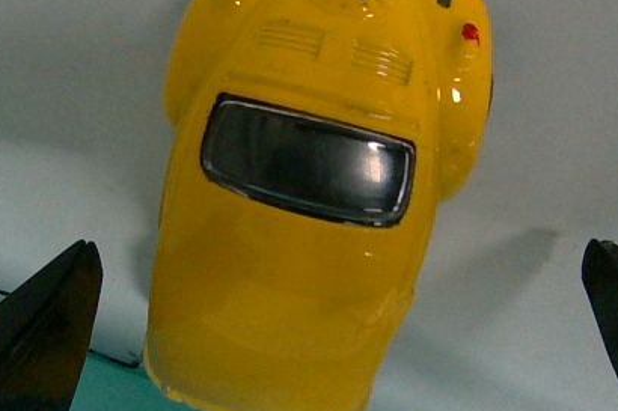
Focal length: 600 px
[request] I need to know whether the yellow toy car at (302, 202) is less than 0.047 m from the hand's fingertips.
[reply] Yes
